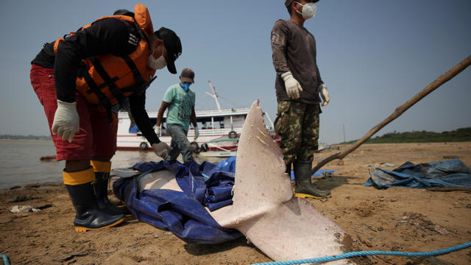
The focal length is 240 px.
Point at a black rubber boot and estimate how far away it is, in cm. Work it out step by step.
Position in the image: (90, 210)
Opposite edges: (67, 185), (105, 227)
Span in the image = sqrt((105 - 67)^2 + (227 - 185)^2) = 57 px
Real span: about 32.8 cm
Depth = focal length * real span / span in the image = 240 * 32.8 / 57 = 138.1 cm
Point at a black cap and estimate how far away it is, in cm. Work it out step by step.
Position in the image: (170, 46)
Opposite edges: (165, 28), (176, 73)
Span in the image = sqrt((176 - 165)^2 + (73 - 28)^2) = 46 px
Real span: about 30.2 cm
Depth = focal length * real span / span in the image = 240 * 30.2 / 46 = 157.6 cm
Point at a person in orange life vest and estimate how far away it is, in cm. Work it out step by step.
Position in the image: (92, 99)
Opposite edges: (76, 229), (121, 10)
Span in the image = sqrt((121 - 76)^2 + (229 - 10)^2) = 224 px
Real span: about 129.0 cm
Depth = focal length * real span / span in the image = 240 * 129.0 / 224 = 138.2 cm
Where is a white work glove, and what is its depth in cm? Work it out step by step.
Position in the image: (65, 121)
Opposite edges: (65, 140), (66, 102)
Span in the image = sqrt((66 - 65)^2 + (140 - 102)^2) = 38 px
Real span: about 20.0 cm
Depth = focal length * real span / span in the image = 240 * 20.0 / 38 = 126.3 cm
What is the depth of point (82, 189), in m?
1.33
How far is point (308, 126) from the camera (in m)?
1.99
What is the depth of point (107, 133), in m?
1.70
